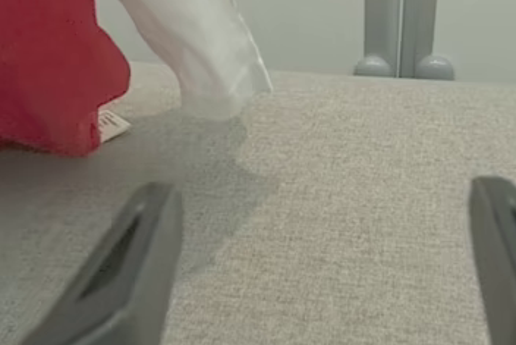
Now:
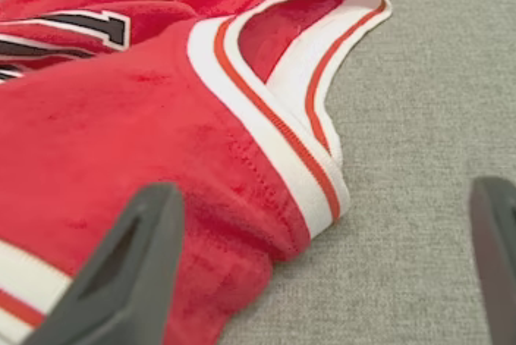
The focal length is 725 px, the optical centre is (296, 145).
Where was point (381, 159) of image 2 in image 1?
out of view
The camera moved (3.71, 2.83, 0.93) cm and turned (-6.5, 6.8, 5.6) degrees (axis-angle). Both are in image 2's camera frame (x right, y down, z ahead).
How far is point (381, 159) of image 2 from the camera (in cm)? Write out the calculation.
In image 1: out of view, so can't triangulate
Depth ≈ 24.7 cm
